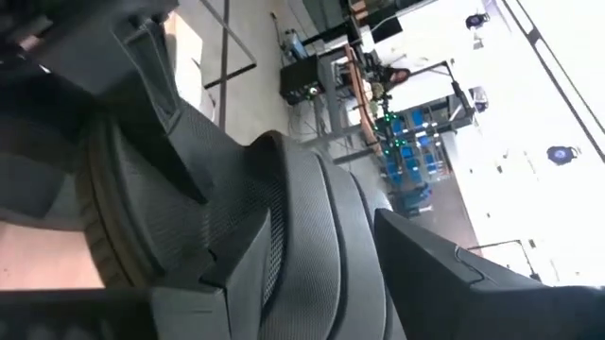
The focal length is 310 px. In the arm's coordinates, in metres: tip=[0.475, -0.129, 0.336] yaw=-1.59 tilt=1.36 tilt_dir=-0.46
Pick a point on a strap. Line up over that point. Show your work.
Strap: pixel (312, 217)
Going straight down, the gripper lands at: (315, 223)
Error right in the picture: about 0.000 m
Error up in the picture: about 0.002 m
Picture right, in the arm's axes = (cos(yaw), sin(yaw)) = (cos(-1.59), sin(-1.59)) = (-0.019, -1.000)
Picture up, in the arm's axes = (-sin(yaw), cos(yaw)) = (1.000, -0.019)
Move = error right * picture right + error up * picture up = 0.000 * (-0.019, -1.000) + 0.002 * (1.000, -0.019) = (0.002, 0.000) m
New position = tip + move = (0.475, -0.129) + (0.002, 0.000) = (0.477, -0.129) m
Distance to move = sqrt(0.002^2 + 0.000^2) = 0.002 m
Already lined up (within 0.02 m)? 0.002 < 0.02, so yes
